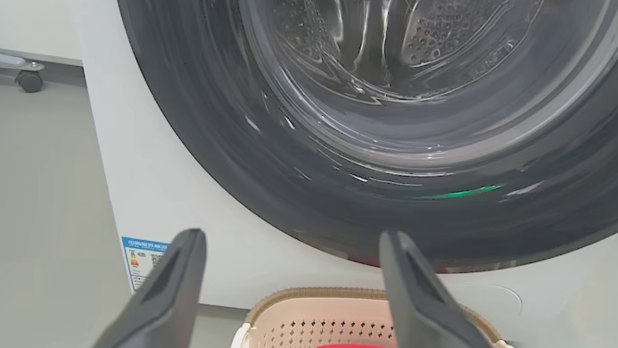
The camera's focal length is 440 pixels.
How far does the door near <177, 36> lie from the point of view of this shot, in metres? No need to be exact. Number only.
0.35
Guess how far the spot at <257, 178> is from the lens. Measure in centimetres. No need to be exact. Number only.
42
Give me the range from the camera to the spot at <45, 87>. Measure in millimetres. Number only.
1018
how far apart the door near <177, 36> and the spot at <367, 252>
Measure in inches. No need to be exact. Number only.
10
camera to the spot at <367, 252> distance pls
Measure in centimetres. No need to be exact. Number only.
42
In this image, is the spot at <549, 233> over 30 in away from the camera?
no
